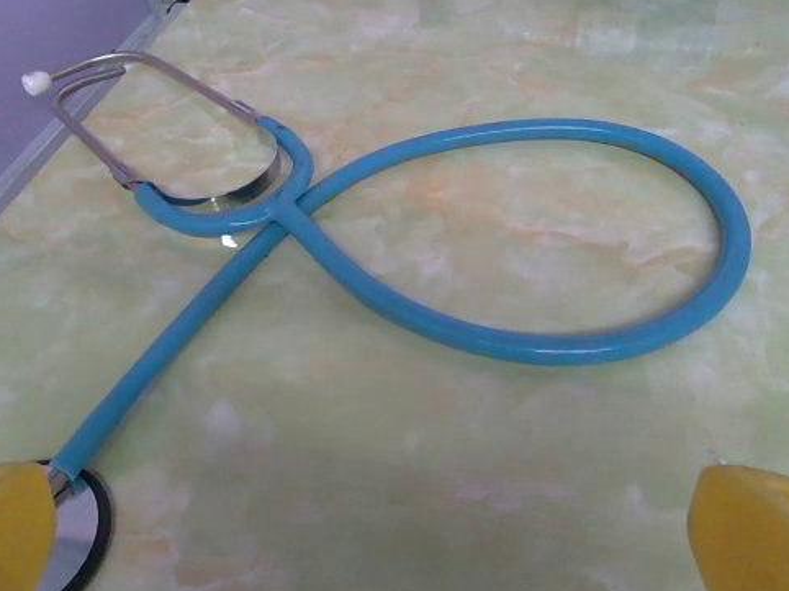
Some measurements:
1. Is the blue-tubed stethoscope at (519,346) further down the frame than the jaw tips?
No.
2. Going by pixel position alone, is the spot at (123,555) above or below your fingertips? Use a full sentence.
In the picture, the spot at (123,555) is below the fingertips.
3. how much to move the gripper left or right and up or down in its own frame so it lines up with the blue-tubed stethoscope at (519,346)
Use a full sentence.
The gripper should go 4.4 cm to the right and 4.4 cm down.
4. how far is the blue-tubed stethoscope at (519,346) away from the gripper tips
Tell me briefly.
approx 10.5 cm
